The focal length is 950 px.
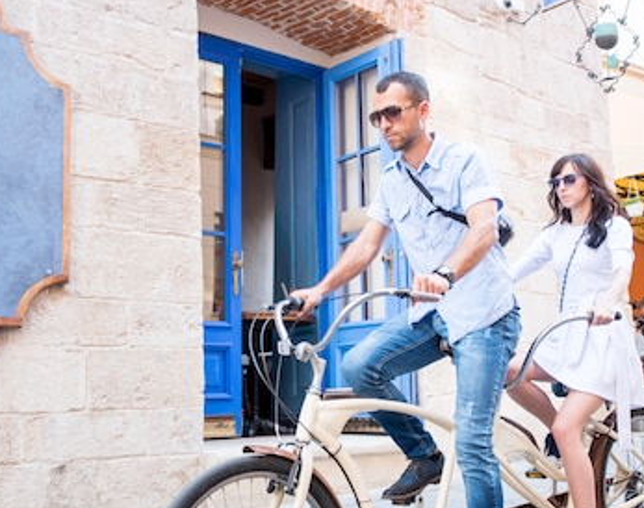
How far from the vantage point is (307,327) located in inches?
286

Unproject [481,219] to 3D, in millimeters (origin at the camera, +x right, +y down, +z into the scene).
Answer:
(535, -116, 3236)

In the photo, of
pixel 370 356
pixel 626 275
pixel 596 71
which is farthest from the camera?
pixel 596 71

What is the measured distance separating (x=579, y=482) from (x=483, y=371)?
2.75ft

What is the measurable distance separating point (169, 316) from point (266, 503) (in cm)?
225

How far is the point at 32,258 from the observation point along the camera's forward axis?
4337 mm

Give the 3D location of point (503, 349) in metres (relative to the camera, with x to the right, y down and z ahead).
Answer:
(0.63, 0.33, 3.34)

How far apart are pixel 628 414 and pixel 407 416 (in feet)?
3.52

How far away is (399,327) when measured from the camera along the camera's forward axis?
338 centimetres

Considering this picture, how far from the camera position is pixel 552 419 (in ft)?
13.0

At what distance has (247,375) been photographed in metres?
7.40

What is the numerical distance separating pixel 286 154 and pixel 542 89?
2117 mm

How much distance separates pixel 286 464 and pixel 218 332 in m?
3.23

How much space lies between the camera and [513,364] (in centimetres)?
382

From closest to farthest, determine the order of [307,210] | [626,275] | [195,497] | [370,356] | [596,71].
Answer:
[195,497] < [370,356] < [626,275] < [307,210] < [596,71]

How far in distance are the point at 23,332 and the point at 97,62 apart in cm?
144

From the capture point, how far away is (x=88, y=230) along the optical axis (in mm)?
4603

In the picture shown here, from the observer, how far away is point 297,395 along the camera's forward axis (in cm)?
717

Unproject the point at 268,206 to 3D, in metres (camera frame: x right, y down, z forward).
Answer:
(-0.48, -0.42, 8.30)

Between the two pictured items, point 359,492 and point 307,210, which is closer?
point 359,492

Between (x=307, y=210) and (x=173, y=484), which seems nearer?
(x=173, y=484)

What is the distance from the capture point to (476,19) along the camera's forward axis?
7.11 meters

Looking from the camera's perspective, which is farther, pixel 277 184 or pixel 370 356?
pixel 277 184
